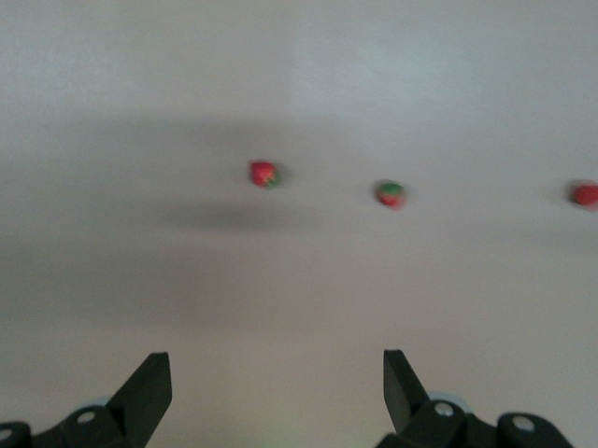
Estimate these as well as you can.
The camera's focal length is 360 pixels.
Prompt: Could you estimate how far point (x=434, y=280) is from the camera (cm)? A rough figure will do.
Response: ~49 cm.

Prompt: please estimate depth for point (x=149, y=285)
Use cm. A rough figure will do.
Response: ~51 cm.

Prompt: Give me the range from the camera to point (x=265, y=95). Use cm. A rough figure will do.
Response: ~42 cm.

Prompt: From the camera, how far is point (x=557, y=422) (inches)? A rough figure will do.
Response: ~22 in.

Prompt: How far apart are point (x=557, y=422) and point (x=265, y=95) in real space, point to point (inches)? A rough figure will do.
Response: ~26 in.

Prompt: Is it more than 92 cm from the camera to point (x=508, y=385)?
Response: No.

